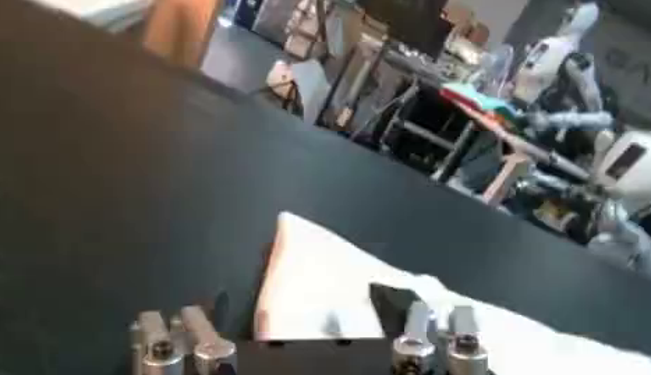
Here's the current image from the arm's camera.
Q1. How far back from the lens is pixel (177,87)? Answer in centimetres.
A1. I'd say 48.9 centimetres.

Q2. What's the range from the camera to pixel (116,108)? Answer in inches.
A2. Depth: 14.8 inches.

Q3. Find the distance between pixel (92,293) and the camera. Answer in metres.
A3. Roughly 0.200 metres.

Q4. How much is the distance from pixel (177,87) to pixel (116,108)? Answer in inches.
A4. Best guess: 4.8 inches.

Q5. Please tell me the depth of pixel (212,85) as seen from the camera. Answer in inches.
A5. Estimated at 21.5 inches.

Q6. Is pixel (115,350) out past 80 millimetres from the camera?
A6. Yep.

